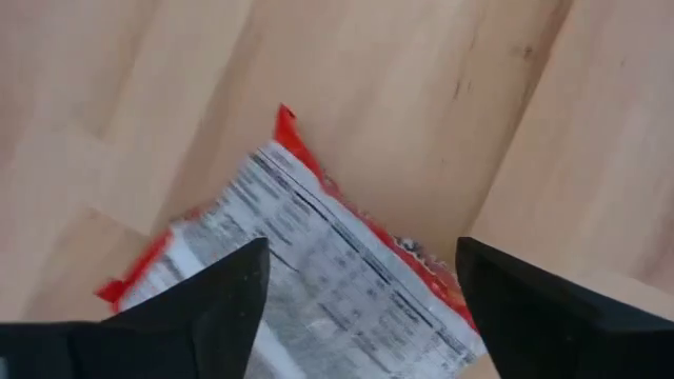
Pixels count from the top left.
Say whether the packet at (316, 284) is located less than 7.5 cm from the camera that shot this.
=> No
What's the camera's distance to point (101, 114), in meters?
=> About 0.177 m
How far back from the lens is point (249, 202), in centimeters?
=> About 16.6 cm
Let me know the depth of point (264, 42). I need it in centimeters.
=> About 17.1 cm
